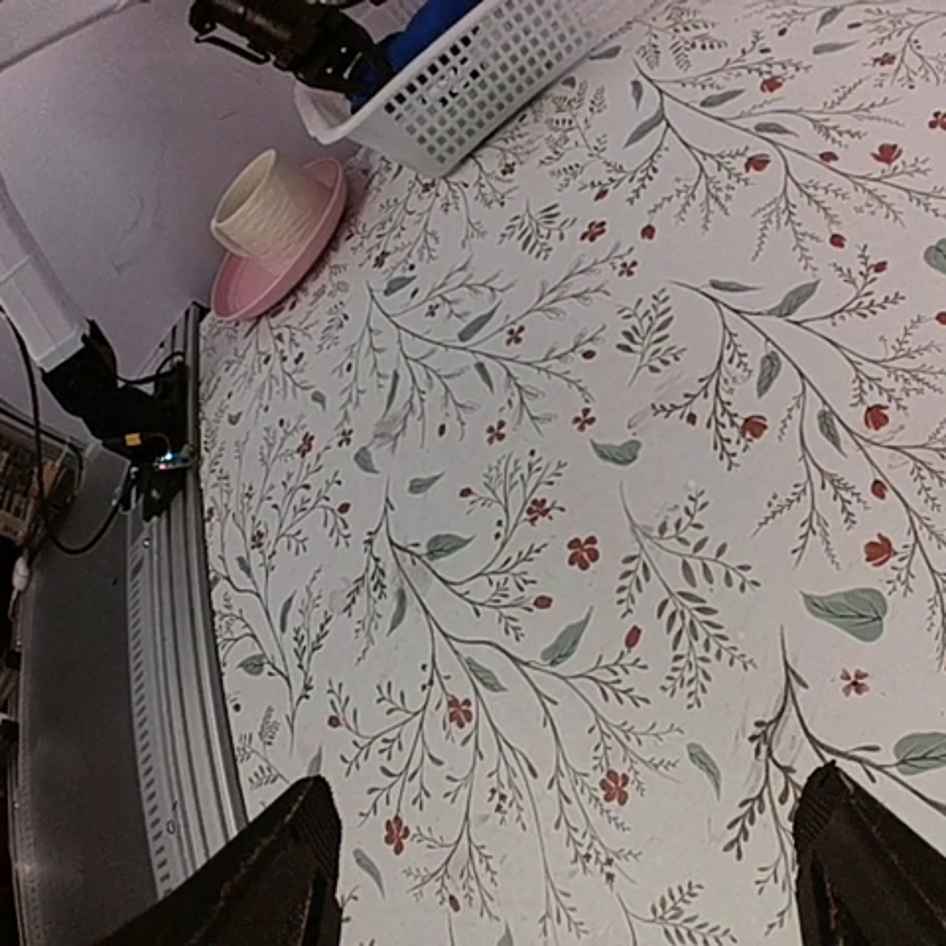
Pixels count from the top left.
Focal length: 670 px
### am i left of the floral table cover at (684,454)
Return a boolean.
True

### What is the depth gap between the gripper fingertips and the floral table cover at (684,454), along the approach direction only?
20.5 cm.

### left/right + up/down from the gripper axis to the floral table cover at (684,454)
5.5 cm right / 3.1 cm down.

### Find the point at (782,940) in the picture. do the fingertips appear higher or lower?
Higher.

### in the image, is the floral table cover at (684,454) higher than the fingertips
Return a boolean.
True.

